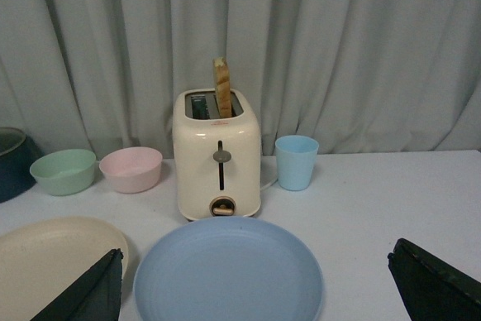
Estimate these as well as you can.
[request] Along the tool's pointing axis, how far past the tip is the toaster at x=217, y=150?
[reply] 33.1 cm.
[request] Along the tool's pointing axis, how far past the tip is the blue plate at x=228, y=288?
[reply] 20.8 cm.
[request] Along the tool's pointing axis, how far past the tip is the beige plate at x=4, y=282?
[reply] 22.2 cm.
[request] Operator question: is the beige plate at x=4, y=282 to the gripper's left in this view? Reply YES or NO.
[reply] YES.
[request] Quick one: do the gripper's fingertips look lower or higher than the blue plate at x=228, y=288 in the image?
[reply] Higher.
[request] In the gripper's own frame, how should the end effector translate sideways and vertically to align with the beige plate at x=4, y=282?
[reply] 28.5 cm to the left, 26.2 cm down.
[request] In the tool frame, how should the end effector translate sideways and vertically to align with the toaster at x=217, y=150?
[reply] 0.8 cm to the left, 12.3 cm down.
